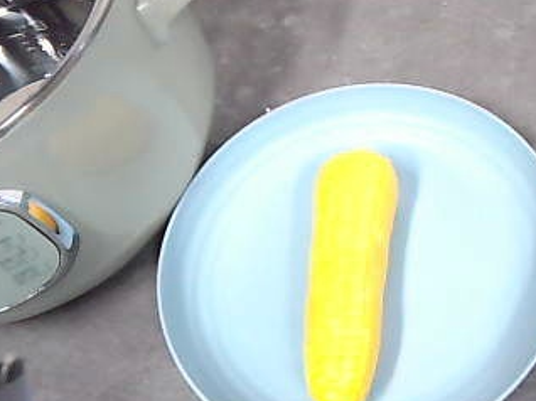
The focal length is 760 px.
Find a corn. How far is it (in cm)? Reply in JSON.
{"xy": [358, 179], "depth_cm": 36.8}
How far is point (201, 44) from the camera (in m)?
0.415
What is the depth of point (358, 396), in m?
0.332
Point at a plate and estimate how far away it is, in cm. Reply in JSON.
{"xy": [477, 283], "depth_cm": 36.4}
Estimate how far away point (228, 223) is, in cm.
41.1
